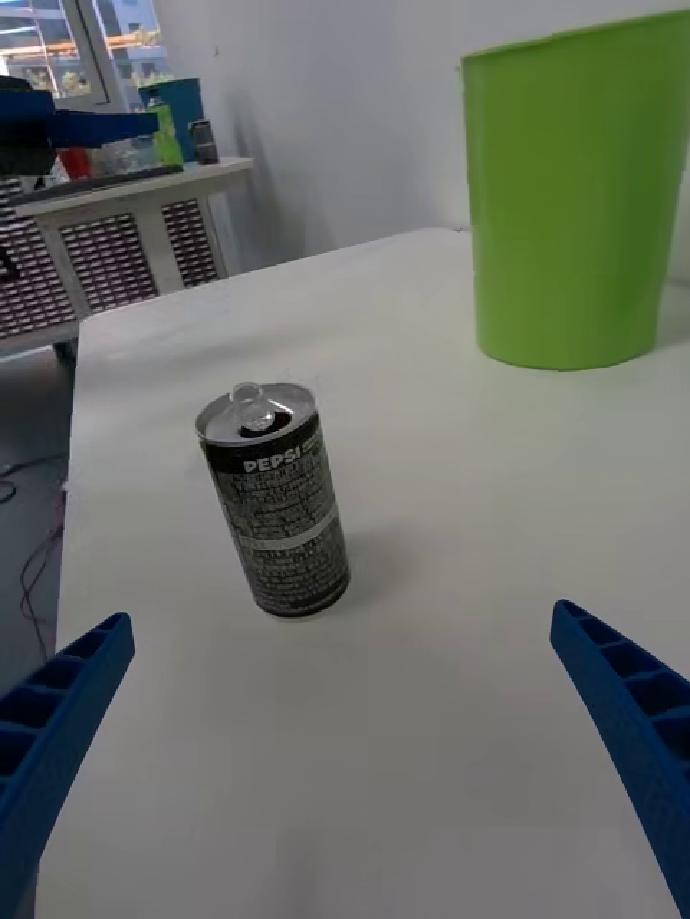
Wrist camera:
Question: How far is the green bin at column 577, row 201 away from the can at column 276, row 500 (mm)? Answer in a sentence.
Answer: The 3D distance between the green bin at column 577, row 201 and the can at column 276, row 500 comes to 306 millimeters.

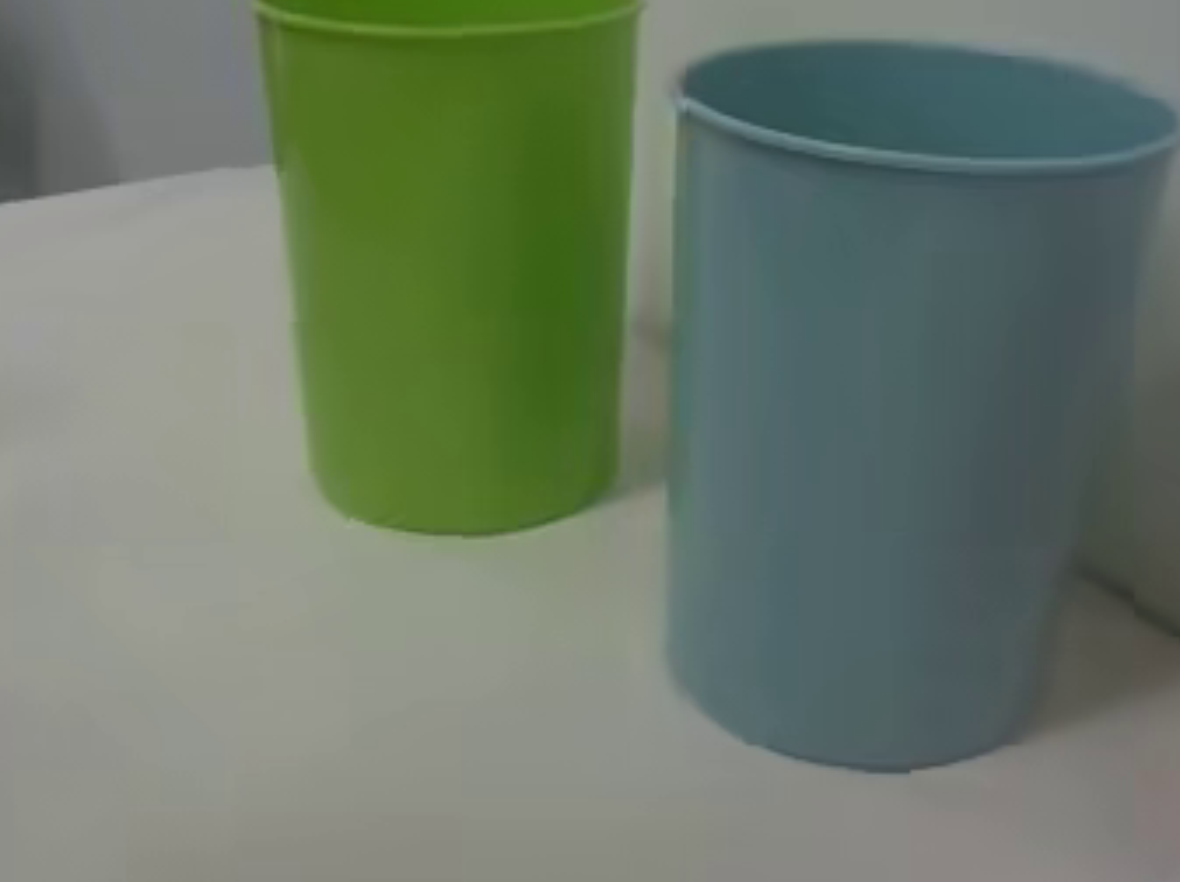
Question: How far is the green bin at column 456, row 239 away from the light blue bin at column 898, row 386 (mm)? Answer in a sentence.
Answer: The 3D distance between the green bin at column 456, row 239 and the light blue bin at column 898, row 386 comes to 216 millimeters.

